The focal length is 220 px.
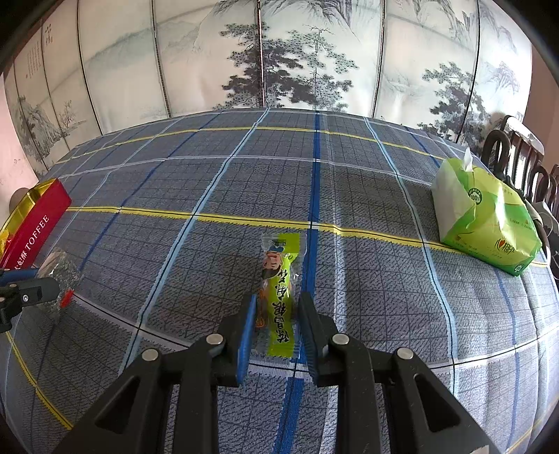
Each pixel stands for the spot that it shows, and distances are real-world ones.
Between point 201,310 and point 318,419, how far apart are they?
0.311 ft

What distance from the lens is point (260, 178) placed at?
0.706 ft

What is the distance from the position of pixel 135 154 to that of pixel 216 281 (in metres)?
0.314

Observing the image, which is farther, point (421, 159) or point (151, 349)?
point (421, 159)

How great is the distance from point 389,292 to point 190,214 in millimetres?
173

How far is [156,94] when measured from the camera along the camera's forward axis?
2.424ft

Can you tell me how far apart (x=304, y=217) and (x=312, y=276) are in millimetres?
57

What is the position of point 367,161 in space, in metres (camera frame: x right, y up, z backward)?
(0.117, 0.103, -0.244)

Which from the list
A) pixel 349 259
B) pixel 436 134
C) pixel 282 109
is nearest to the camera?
pixel 349 259

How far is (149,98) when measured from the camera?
74.8 cm

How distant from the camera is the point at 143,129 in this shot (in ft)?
1.309

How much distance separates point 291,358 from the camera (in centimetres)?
10.5

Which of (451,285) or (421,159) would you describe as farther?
(421,159)

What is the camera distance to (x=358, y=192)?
0.198m

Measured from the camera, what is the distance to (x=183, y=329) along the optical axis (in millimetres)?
116

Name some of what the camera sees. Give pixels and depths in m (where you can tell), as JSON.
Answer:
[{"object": "green tissue pack", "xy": [486, 224]}, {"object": "green snack stick packet", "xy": [280, 290], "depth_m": 0.119}, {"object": "painted folding screen", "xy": [280, 52]}]

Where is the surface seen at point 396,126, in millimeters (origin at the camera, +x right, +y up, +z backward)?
(261, 250, -362)
